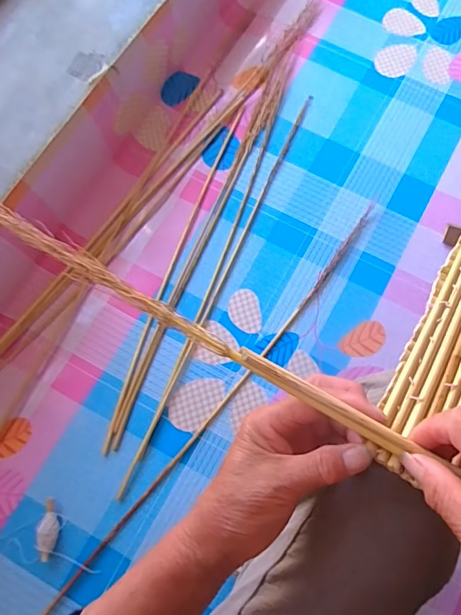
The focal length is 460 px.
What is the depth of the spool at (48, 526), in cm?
64.2
